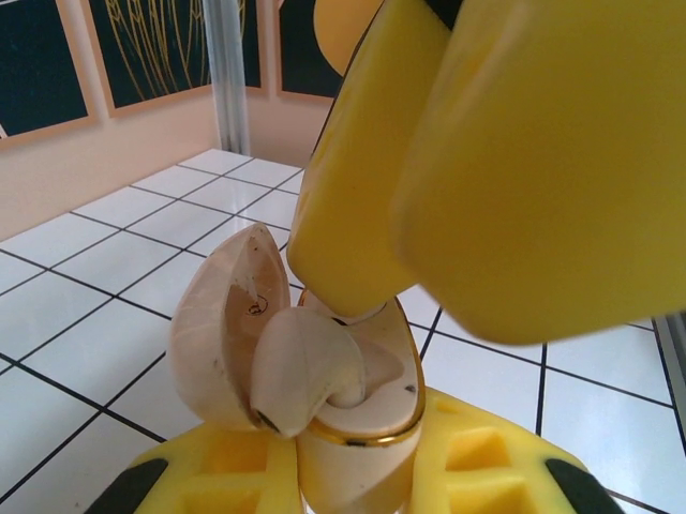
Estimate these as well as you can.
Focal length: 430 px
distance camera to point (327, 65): 69.1 centimetres
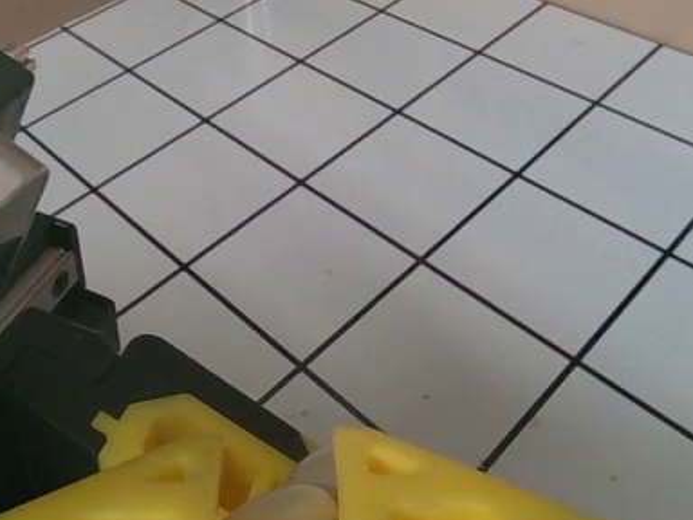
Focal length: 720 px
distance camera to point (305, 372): 37.9 centimetres
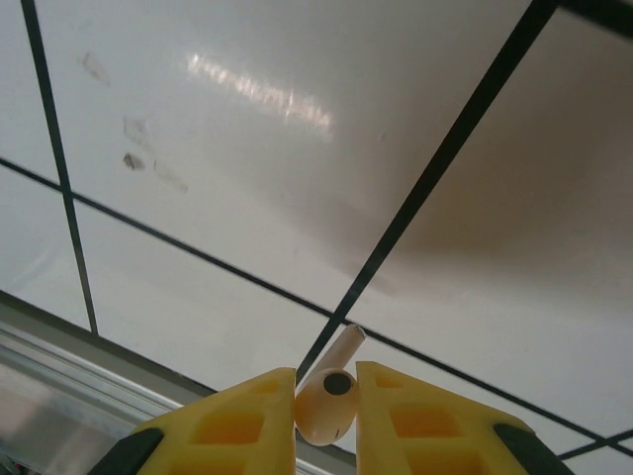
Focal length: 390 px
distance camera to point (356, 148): 8.8 centimetres
